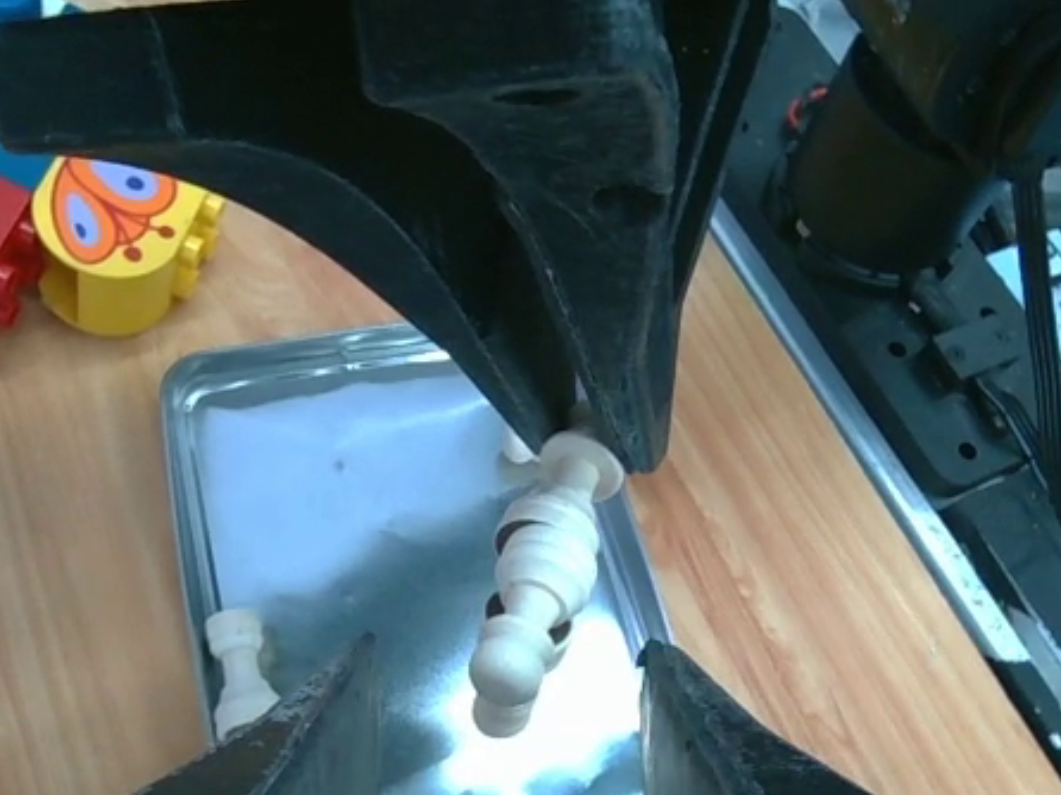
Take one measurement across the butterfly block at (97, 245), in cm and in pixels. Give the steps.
Actual span ~ 4.2 cm
Edge pixels: (39, 231), (198, 271)
Span in pixels = sqrt((198 - 39)**2 + (271 - 231)**2) = 164 px
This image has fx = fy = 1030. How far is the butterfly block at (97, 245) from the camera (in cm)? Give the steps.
Distance from the camera = focal length * actual span / span in pixels = 1030 * 4.2 / 164 = 26.4 cm
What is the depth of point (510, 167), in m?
0.104
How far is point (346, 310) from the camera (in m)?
0.317
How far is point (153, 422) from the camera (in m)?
0.292
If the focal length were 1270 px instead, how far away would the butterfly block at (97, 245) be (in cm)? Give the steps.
Distance from the camera = focal length * actual span / span in pixels = 1270 * 4.2 / 164 = 32.5 cm
